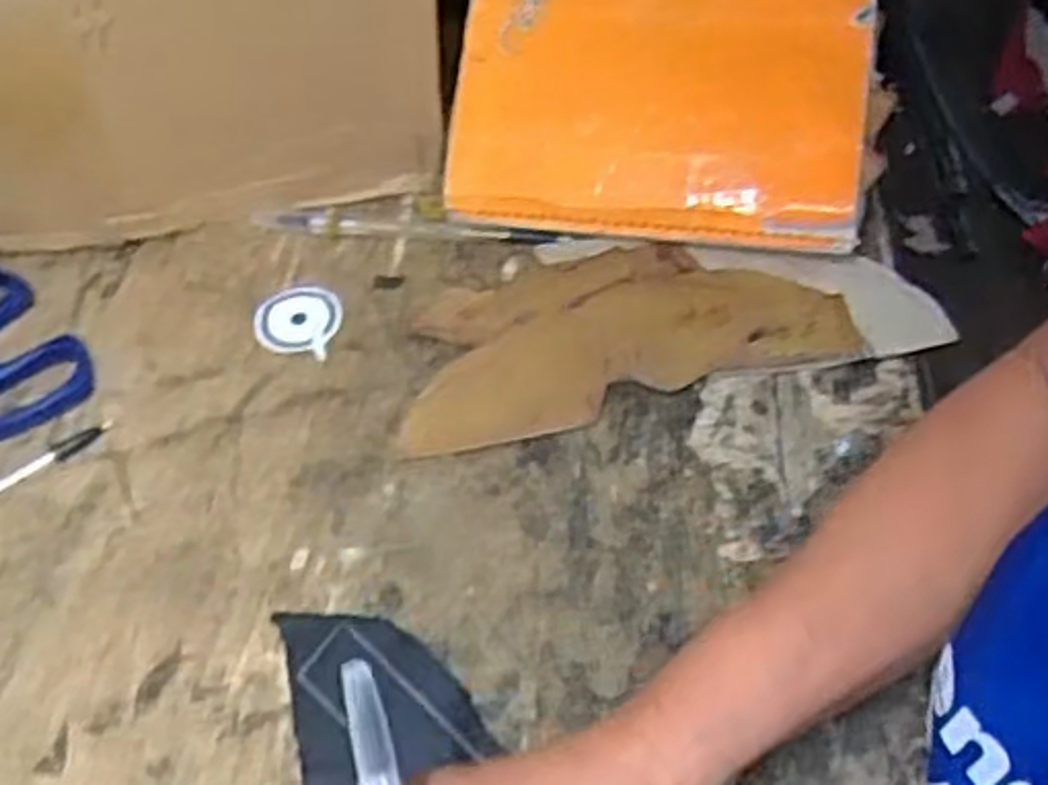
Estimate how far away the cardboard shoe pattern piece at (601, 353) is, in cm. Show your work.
Edges: (399, 428), (848, 308)
True size ≈ 21.3 cm
Size in the image = √((848 - 399)² + (428 - 308)²) = 465 px
Focal length ≈ 1200 px
Depth = focal length · true size / size in the image = 1200 · 21.3 / 465 = 55.0 cm
